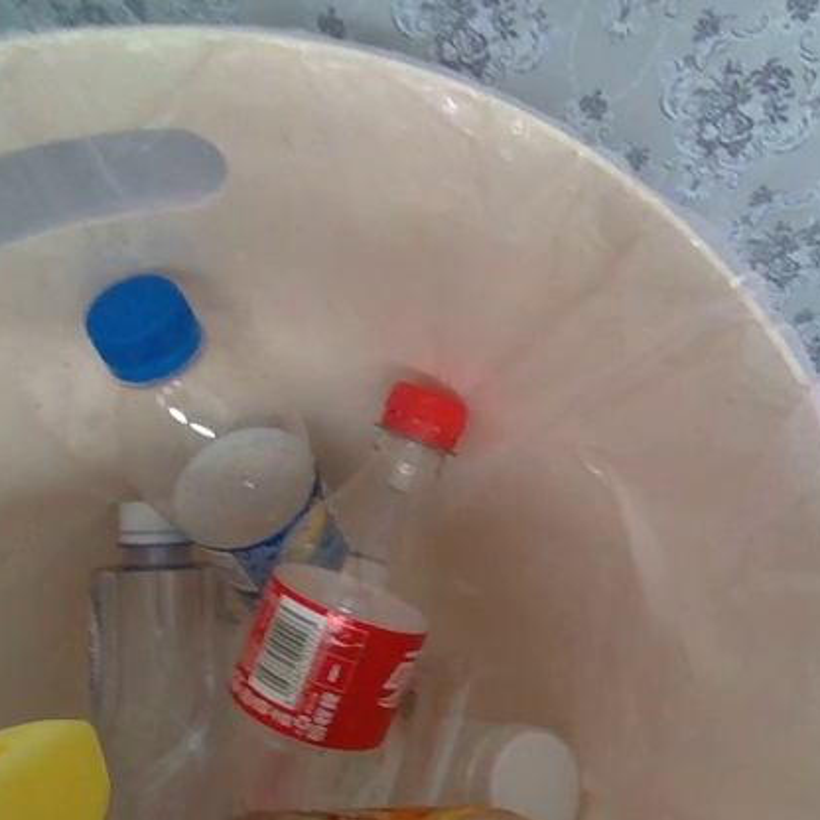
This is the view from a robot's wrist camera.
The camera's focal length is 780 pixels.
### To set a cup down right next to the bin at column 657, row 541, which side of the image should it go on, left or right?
Right.

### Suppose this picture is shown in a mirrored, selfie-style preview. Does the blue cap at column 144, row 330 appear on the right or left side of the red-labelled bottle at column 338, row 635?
Right.

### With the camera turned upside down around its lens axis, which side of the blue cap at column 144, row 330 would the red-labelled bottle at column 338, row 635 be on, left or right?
Left.

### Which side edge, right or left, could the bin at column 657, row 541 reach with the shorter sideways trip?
Right.

